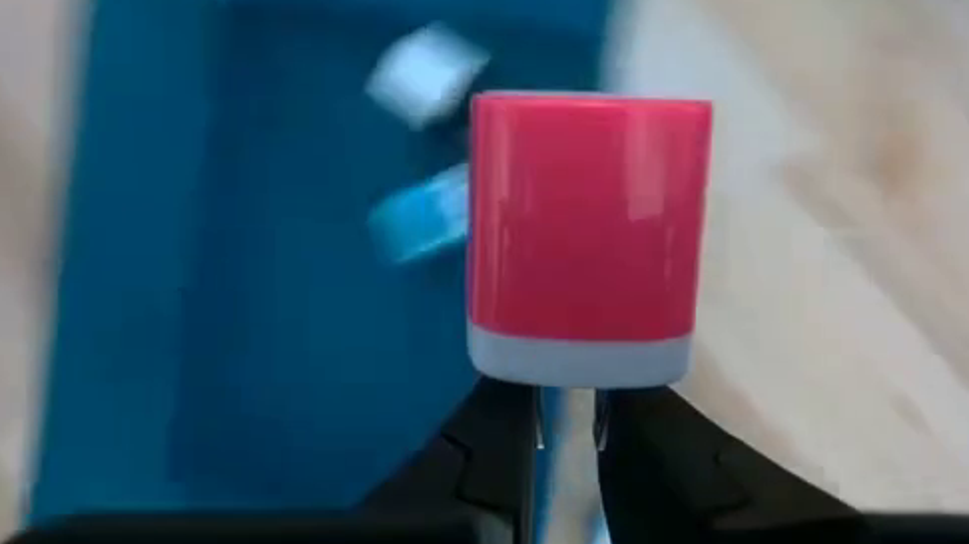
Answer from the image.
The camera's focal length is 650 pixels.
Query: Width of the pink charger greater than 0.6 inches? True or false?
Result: true
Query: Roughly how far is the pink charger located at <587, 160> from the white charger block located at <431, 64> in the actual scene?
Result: roughly 7.2 inches
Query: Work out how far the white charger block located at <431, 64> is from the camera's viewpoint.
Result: roughly 9.6 inches
